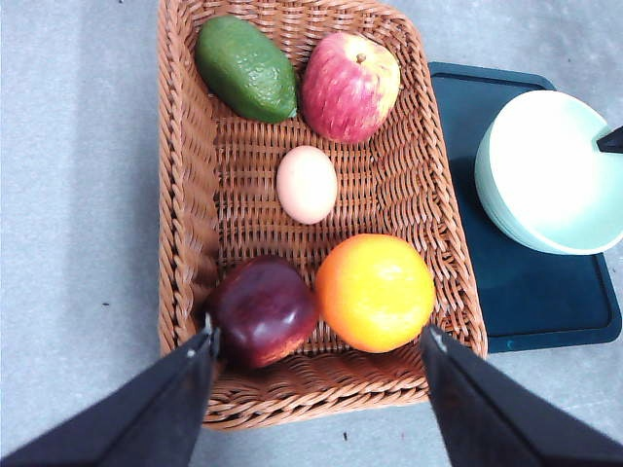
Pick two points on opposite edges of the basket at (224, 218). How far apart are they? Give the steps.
Physical span ≈ 19.7 cm
Edge pixels: (160, 178), (450, 178)
Span in the image = 450 − 160 = 290 px
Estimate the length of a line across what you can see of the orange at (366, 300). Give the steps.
Physical span ≈ 7.3 cm
Edge pixels: (335, 331), (416, 251)
Span in the image = √((416 − 335)² + (331 − 251)²) = 114 px
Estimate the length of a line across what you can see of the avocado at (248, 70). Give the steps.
Physical span ≈ 5.4 cm
Edge pixels: (223, 99), (272, 43)
Span in the image = √((272 − 223)² + (99 − 43)²) = 74 px
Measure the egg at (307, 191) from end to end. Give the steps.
Physical span ≈ 5.6 cm
Edge pixels: (307, 146), (307, 224)
Span in the image = 224 − 146 = 78 px
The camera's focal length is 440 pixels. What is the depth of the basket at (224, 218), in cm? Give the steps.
Depth = focal length × physical span / span in the image = 440 × 19.7 / 290 = 29.9 cm
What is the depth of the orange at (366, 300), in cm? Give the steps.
Depth = focal length × physical span / span in the image = 440 × 7.3 / 114 = 28.2 cm
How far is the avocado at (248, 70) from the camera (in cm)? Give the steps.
Depth = focal length × physical span / span in the image = 440 × 5.4 / 74 = 32.1 cm
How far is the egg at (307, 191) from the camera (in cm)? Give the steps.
Depth = focal length × physical span / span in the image = 440 × 5.6 / 78 = 31.6 cm
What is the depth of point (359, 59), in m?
0.310
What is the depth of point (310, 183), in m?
0.304
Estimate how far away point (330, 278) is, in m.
0.276
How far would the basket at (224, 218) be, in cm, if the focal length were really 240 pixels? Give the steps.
Depth = focal length × physical span / span in the image = 240 × 19.7 / 290 = 16.3 cm
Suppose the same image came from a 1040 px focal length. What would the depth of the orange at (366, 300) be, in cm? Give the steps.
Depth = focal length × physical span / span in the image = 1040 × 7.3 / 114 = 66.6 cm
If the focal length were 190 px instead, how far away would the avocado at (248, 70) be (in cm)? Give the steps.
Depth = focal length × physical span / span in the image = 190 × 5.4 / 74 = 13.9 cm
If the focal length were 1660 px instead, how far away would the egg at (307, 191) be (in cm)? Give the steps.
Depth = focal length × physical span / span in the image = 1660 × 5.6 / 78 = 119.2 cm
